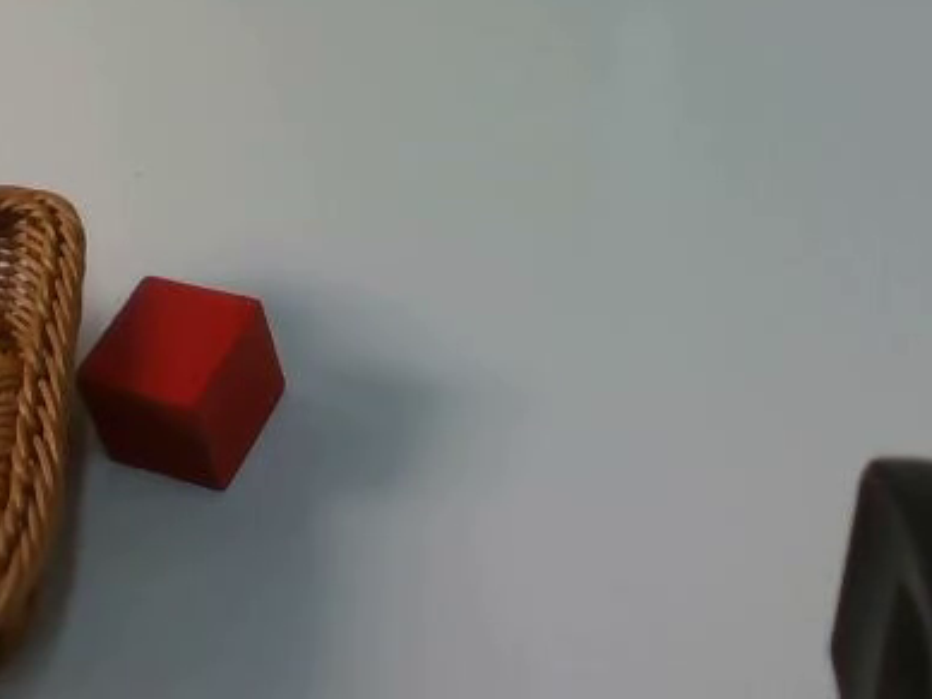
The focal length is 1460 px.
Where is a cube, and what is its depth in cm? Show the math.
Pixel: (186, 378)
Opposite edges: (90, 351), (274, 406)
Size in pixels = √((274 − 90)² + (406 − 351)²) = 192 px
Actual size ≈ 7.0 cm
Distance from the camera = focal length × actual size / size in pixels = 1460 × 7.0 / 192 = 53.2 cm
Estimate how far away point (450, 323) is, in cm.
55.8
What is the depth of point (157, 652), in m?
0.469
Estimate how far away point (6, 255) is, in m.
0.554
